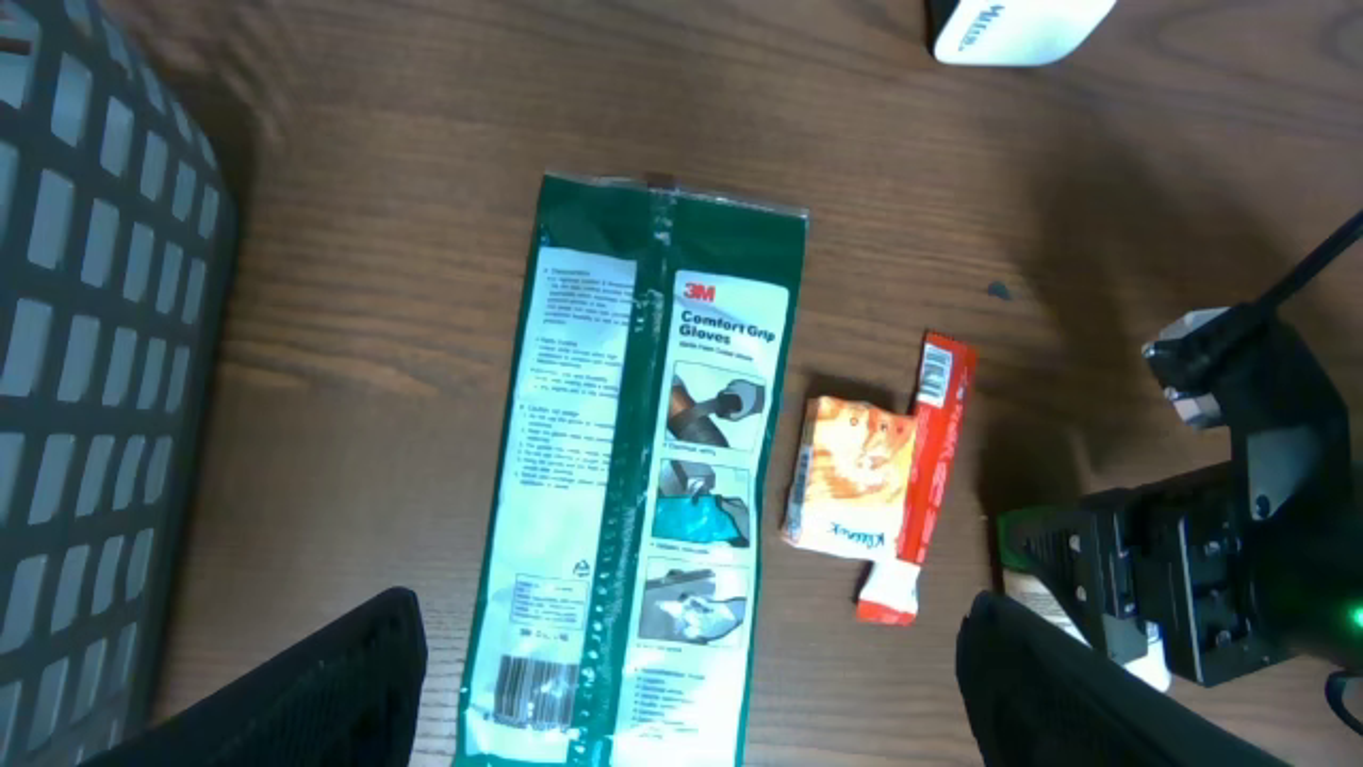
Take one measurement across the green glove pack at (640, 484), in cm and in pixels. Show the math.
Real size ≈ 12.8 cm
Edges: (500, 467), (762, 500)
Apparent size = √((762 - 500)² + (500 - 467)²) = 264 px
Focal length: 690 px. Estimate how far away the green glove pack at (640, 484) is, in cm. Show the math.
Depth = focal length × real size / apparent size = 690 × 12.8 / 264 = 33.5 cm
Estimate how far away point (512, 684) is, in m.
0.317
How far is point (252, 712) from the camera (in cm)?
6.4
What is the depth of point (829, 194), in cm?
38.0
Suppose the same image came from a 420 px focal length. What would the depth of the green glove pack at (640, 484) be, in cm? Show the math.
Depth = focal length × real size / apparent size = 420 × 12.8 / 264 = 20.4 cm
